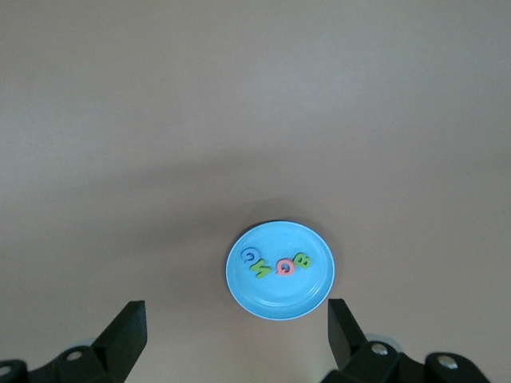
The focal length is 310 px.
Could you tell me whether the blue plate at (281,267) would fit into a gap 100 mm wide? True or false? false
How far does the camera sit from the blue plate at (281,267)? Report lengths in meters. 0.578 m
